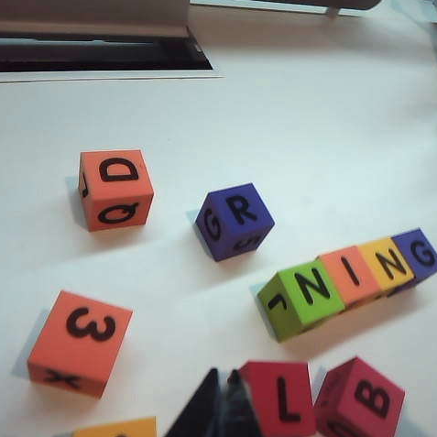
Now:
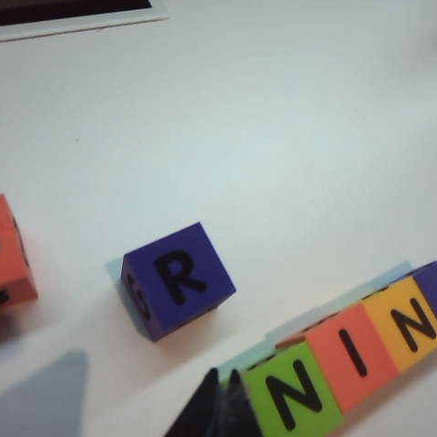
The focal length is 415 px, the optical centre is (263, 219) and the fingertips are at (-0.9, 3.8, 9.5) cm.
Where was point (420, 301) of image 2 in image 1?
[395, 251]
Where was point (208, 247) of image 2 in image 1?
[257, 197]
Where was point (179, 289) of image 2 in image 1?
[241, 216]
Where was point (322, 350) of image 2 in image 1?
[330, 265]
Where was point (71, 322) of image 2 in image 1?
[165, 242]
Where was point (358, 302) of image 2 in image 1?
[353, 245]
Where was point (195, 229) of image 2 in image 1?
[249, 186]
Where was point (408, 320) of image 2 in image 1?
[387, 260]
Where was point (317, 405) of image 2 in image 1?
[327, 295]
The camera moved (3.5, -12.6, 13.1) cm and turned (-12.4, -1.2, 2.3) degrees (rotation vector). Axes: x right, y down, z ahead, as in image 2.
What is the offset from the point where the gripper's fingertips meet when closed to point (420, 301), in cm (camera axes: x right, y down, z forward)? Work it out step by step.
Match in image 1: (395, 251)
Lens distortion: small
With the camera's turn undone = (395, 251) rotated by (12.4, 1.2, -2.3) degrees = (405, 155)
Parallax in y = 155 - 301 = -146 px
Pixels from centre = 155 - 219 = -64 px
Depth = (focal length * move down - pixels from centre * move ahead) / parallax = (415 * (-12.6) - (-64) * 13.1) / (-146) = (-5229 - (-838.4)) / (-146) = -4390.6 / (-146) = 30.1 cm
Right of the camera = (x - centre x) * depth / focal length = (420 - 263) * 30.1 / 415 = 11.4 cm
Down from the camera = (y - centre y) * depth / focal length = (301 - 219) * 30.1 / 415 = 5.9 cm
From the fingertips = (right, down, depth) - fingertips = (11.4, 5.9, 30.1) - (-0.9, 3.8, 9.5) = (12.3, 2.1, 20.6) cm
Would closing now pinch that exact spot? no
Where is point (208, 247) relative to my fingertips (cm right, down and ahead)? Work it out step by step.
Match in image 1: (257, 197)
Lens distortion: small
With the camera's turn undone = (257, 197) rotated by (12.4, 1.2, -2.3) degrees = (263, 105)
Parallax in y = 105 - 247 = -142 px
Pixels from centre = 105 - 219 = -114 px
Depth = (focal length * move down - pixels from centre * move ahead) / parallax = (415 * (-12.6) - (-114) * 13.1) / (-142) = (-5229 - (-1493.4)) / (-142) = -3735.6 / (-142) = 26.3 cm
Right of the camera = (x - centre x) * depth / focal length = (208 - 263) * 26.3 / 415 = -3.5 cm
Down from the camera = (y - centre y) * depth / focal length = (247 - 219) * 26.3 / 415 = 1.8 cm
From the fingertips = (right, down, depth) - fingertips = (-3.5, 1.8, 26.3) - (-0.9, 3.8, 9.5) = (-2.6, -2.0, 16.8) cm
Would closing now pinch that exact spot? no
